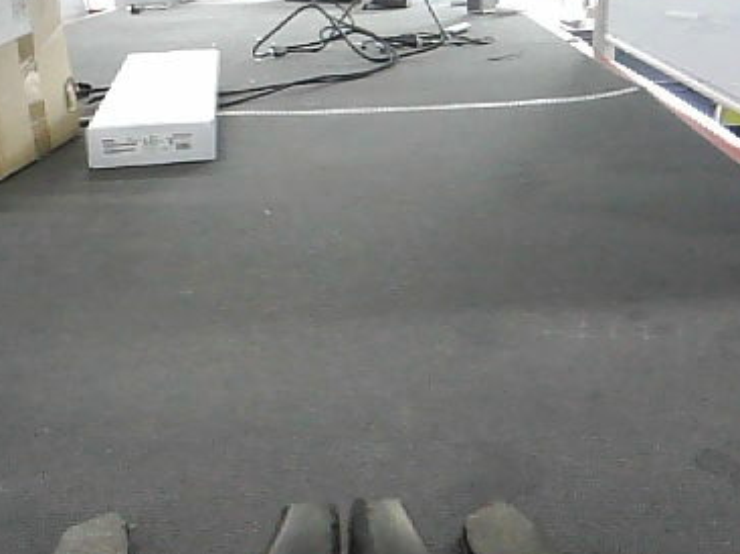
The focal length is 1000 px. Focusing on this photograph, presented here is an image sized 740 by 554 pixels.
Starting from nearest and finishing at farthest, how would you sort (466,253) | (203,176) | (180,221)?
(466,253)
(180,221)
(203,176)

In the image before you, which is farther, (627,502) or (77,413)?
(77,413)

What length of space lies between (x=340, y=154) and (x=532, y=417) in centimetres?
65.0

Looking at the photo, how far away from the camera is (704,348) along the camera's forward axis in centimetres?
60.8

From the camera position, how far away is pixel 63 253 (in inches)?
32.87

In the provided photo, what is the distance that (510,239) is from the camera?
0.824m

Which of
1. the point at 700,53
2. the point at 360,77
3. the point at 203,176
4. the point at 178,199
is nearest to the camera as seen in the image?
the point at 178,199

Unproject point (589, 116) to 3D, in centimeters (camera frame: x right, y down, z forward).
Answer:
(27.3, -20.0, 126.6)

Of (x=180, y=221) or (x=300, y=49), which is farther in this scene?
(x=300, y=49)

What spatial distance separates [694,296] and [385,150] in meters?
0.526

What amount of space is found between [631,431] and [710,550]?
0.103m

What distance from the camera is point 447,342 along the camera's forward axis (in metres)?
0.632

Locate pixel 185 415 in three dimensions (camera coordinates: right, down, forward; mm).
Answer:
(-103, 78, 551)

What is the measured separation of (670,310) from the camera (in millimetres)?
668

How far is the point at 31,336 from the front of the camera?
0.664 m

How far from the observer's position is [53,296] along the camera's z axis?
0.737 m

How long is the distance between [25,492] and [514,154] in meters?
0.737

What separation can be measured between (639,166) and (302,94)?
652mm

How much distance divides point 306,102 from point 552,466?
1045mm

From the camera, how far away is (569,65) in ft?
5.397

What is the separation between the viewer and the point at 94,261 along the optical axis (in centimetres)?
80.9

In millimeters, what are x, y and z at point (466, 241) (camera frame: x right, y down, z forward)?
(79, -29, 823)

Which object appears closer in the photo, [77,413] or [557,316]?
[77,413]
